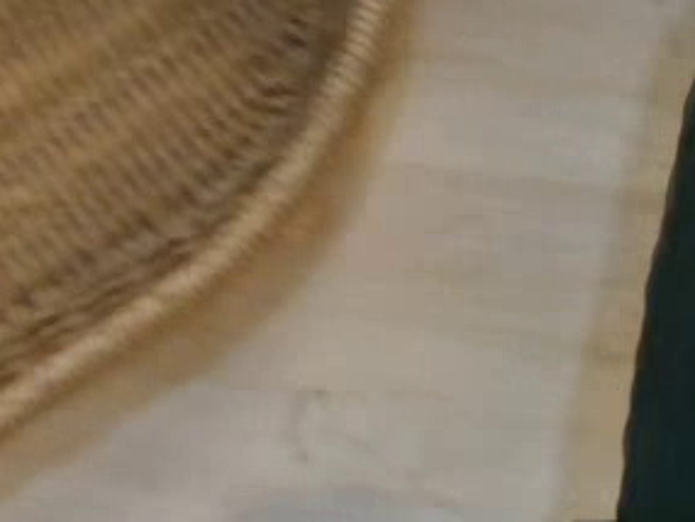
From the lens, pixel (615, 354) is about 0.40 m away.
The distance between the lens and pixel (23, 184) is 0.45 m.
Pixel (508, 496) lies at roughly 0.40 m from the camera.
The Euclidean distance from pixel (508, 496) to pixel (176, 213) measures 0.13 m.
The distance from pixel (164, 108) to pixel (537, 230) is 0.12 m.
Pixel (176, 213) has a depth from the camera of 0.43 m.
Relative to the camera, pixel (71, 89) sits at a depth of 0.45 m.
